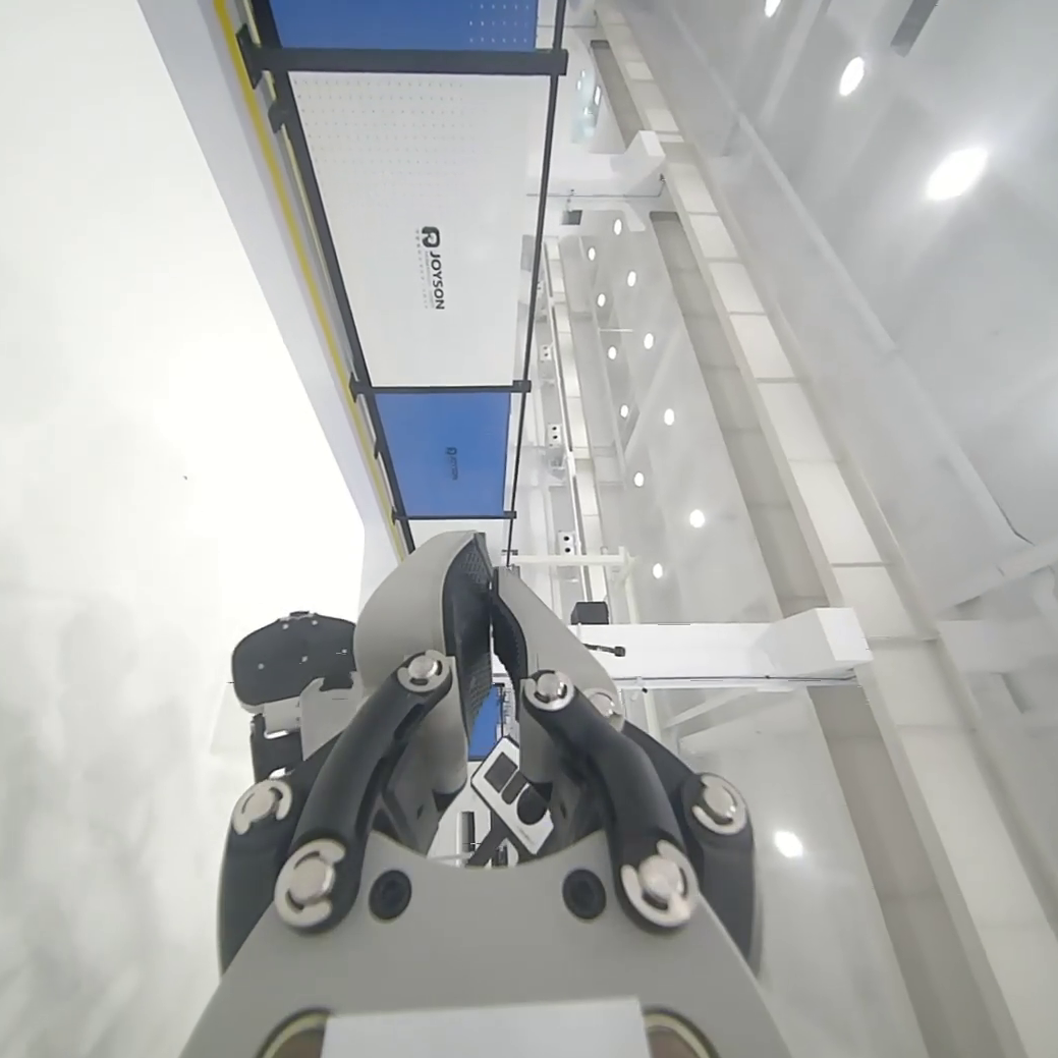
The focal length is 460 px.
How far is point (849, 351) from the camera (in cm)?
315.4
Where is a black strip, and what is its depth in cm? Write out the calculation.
Position in the image: (356, 61)
Edges: (253, 59), (567, 61)
Apparent size = sqrt((567 - 253)^2 + (61 - 59)^2) = 314 px
Physical size ≈ 104.1 cm
Depth = focal length * physical size / apparent size = 460 * 104.1 / 314 = 152.5 cm
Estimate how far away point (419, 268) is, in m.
2.051
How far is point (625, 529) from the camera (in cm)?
503.9
